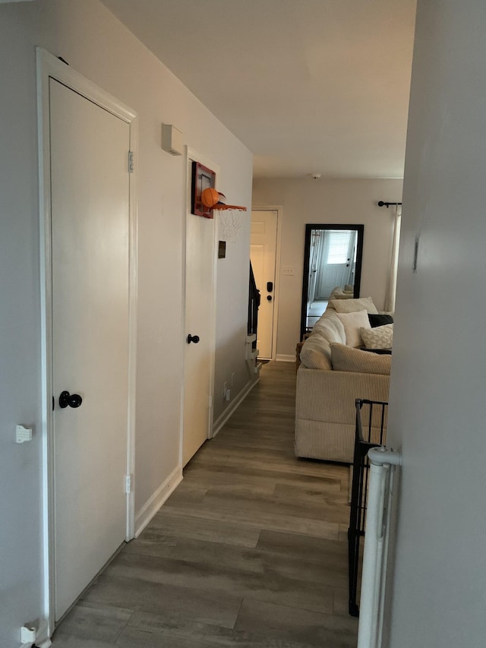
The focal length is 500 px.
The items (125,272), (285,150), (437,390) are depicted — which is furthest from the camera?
(285,150)

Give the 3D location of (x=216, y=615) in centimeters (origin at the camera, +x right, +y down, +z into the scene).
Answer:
(-11, 122, 209)

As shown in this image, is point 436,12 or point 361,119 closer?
point 436,12

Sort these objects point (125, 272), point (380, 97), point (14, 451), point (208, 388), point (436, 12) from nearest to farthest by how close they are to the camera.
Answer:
point (436, 12), point (14, 451), point (125, 272), point (380, 97), point (208, 388)

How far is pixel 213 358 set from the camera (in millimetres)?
4035

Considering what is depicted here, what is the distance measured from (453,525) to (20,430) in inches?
56.8

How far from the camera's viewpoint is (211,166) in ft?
12.1

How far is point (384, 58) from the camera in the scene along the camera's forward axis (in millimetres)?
2602

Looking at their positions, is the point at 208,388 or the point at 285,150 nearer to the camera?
the point at 208,388

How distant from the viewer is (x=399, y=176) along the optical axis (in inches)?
255

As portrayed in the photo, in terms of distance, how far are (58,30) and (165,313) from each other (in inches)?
61.1

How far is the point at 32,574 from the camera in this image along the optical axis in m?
1.79

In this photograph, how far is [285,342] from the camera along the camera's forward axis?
7129 millimetres

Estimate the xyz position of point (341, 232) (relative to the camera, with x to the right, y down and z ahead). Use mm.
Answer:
(1347, -1248, 6852)

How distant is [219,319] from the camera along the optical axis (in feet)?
13.8

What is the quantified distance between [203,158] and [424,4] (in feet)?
6.97

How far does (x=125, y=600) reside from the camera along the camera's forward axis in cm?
216

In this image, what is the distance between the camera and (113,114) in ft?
7.19

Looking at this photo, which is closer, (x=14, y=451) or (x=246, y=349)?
(x=14, y=451)

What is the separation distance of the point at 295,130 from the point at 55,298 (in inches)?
117

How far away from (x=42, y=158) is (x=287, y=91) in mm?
1967

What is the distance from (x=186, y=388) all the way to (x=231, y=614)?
61.7 inches

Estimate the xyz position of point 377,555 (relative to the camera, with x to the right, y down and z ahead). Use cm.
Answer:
(33, 57, 123)
